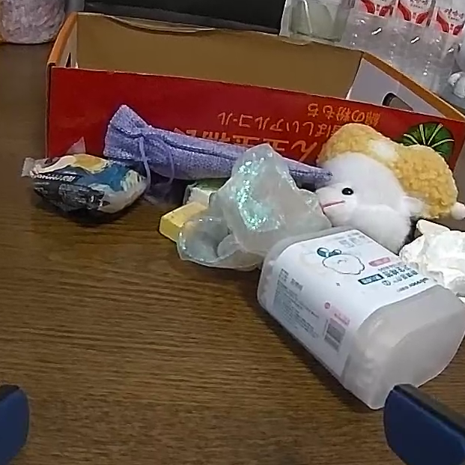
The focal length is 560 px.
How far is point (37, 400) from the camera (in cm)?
21.0
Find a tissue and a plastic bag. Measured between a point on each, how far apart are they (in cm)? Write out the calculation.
Tissue: pixel (454, 259), depth ~ 30.8 cm
Plastic bag: pixel (257, 208), depth ~ 26.5 cm
Offset in the image plane ~ 12.4 cm
Depth offset = 30.8 - 26.5 = 4.3 cm
Distance = sqrt(offset in the image plane**2 + depth offset**2) = sqrt(12.4**2 + 4.3**2) = 13.1 cm
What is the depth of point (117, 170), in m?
0.336
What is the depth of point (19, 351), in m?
0.230
